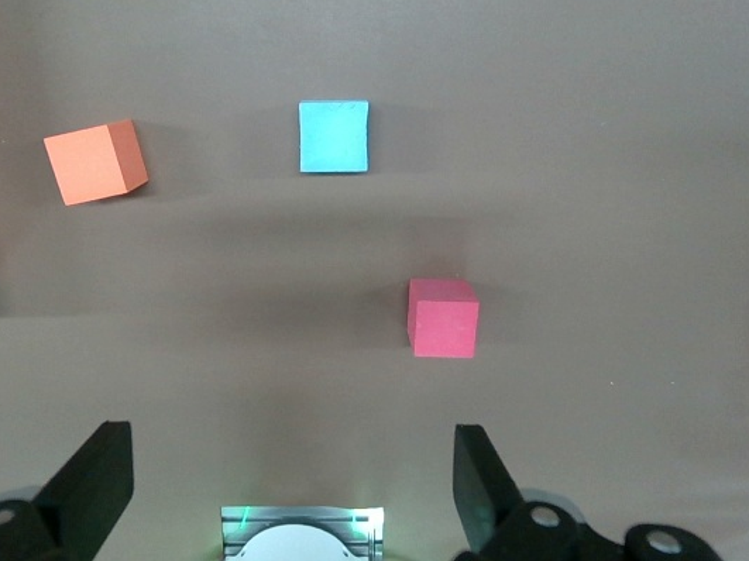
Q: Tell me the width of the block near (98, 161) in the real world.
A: About 7.7 cm.
